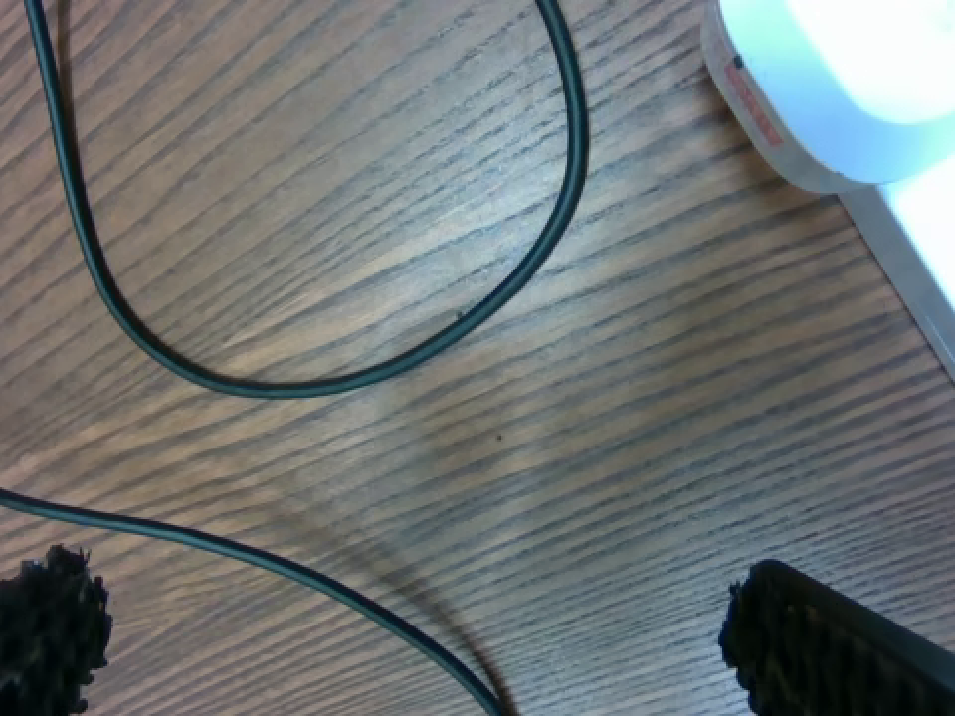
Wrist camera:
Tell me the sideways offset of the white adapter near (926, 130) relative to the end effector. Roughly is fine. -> Close to 0.07 meters right.
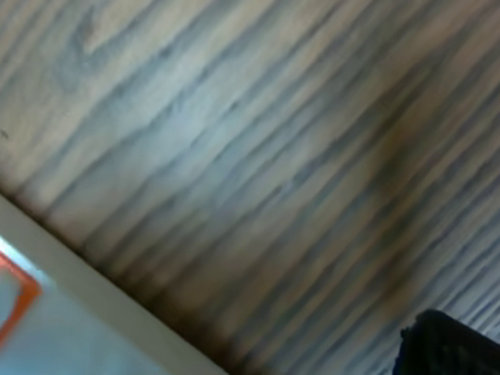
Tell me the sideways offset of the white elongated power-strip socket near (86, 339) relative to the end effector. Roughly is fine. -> Close to 0.02 meters left.
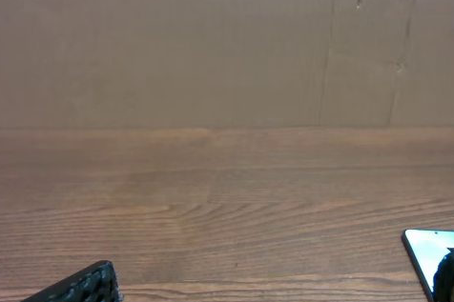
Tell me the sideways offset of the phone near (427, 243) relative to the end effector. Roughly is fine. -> Close to 0.17 meters right.
